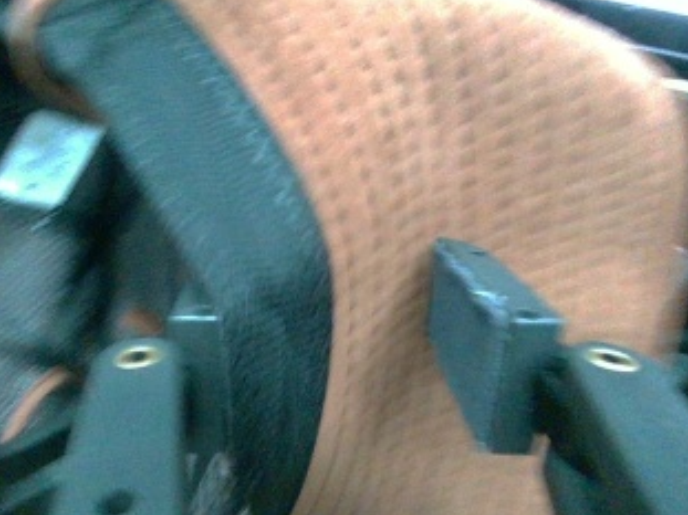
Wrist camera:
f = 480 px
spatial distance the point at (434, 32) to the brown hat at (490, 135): 1.1 in.
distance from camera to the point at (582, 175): 5.0 in.
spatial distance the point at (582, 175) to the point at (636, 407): 3.0 in.
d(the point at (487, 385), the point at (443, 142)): 2.1 in.
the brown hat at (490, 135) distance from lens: 4.5 in.
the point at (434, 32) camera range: 4.0 in.
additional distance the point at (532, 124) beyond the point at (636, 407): 2.0 in.
